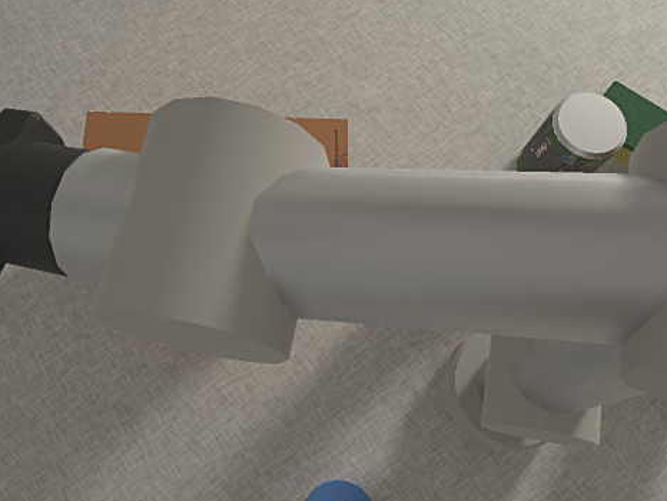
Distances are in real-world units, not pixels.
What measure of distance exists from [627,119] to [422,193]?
56.4cm

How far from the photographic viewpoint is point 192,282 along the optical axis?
25.3 cm

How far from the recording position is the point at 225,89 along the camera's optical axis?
0.738 m

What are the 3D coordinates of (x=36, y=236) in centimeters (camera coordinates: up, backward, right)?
(0.7, -29.9, -14.4)

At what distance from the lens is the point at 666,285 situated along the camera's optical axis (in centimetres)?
23.5

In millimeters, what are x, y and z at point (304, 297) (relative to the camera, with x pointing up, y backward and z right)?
(-20, -270, -13)

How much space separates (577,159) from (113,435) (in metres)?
0.530

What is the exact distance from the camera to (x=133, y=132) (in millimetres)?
525

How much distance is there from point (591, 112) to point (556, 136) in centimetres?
4.4

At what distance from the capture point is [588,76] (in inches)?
30.64

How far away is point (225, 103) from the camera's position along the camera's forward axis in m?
0.279

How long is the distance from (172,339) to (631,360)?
0.202 m

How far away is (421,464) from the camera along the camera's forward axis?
0.624 metres

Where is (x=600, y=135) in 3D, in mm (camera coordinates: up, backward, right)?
(112, -626, 259)

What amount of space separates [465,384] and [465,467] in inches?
3.34

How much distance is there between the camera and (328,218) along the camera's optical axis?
26.2 centimetres

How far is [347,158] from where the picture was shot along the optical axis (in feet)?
1.745
